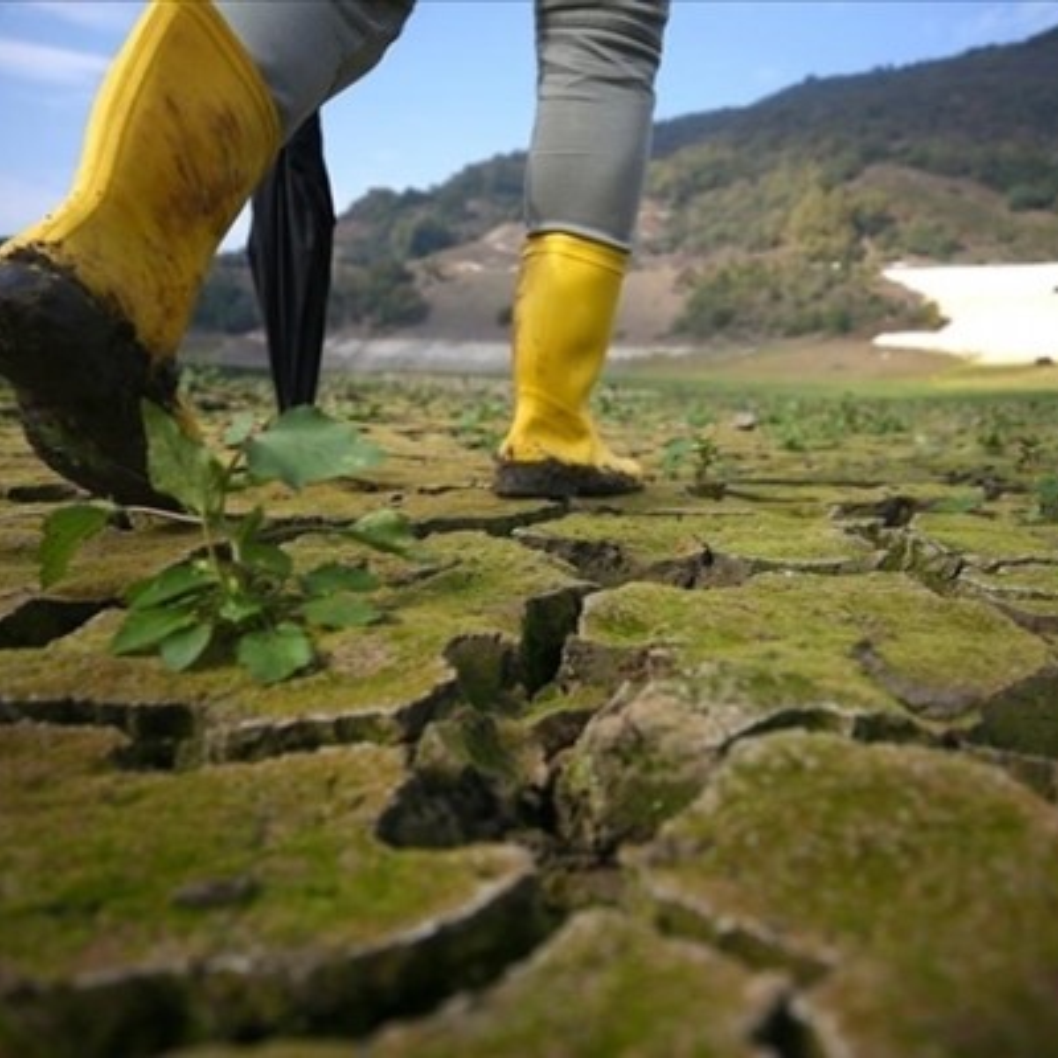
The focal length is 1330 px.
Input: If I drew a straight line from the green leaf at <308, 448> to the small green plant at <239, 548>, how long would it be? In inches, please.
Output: 3.6 inches.
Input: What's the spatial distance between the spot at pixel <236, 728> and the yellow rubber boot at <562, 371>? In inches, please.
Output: 29.0 inches.
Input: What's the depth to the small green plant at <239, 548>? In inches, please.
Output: 32.1 inches.
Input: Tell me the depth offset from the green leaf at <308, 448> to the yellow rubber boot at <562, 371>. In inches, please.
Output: 23.6 inches.
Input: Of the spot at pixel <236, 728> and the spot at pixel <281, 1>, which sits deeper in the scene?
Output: The spot at pixel <281, 1>.
